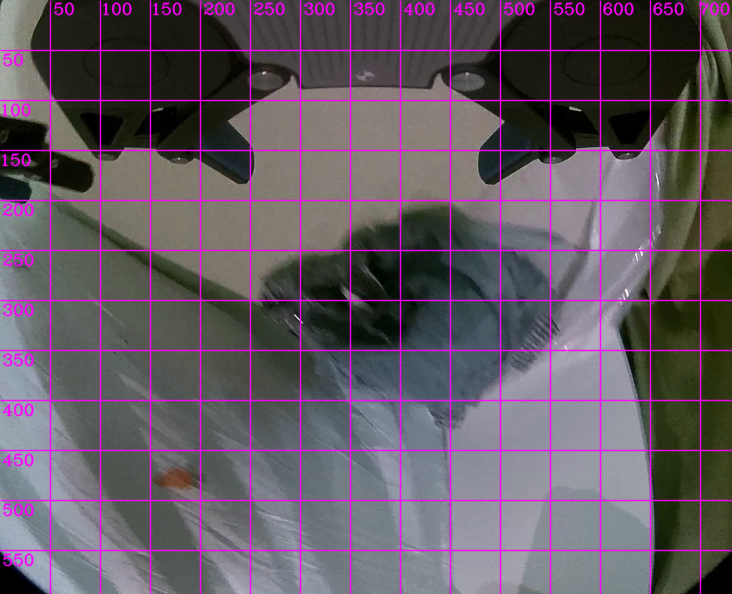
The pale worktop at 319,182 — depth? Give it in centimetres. 37.7 centimeters.
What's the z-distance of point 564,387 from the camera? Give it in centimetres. 44.8 centimeters.
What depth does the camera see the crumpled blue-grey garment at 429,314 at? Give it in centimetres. 39.7 centimeters.
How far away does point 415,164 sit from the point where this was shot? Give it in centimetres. 35.0 centimeters.
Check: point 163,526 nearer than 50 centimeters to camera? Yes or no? Yes.
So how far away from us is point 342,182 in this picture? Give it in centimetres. 37.6 centimeters.
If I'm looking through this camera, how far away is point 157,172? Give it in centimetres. 37.2 centimeters.
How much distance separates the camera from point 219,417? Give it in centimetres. 39.4 centimeters.
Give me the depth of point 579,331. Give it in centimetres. 44.7 centimeters.
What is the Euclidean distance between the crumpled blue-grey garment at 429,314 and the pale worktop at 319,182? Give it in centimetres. 20.0 centimeters.
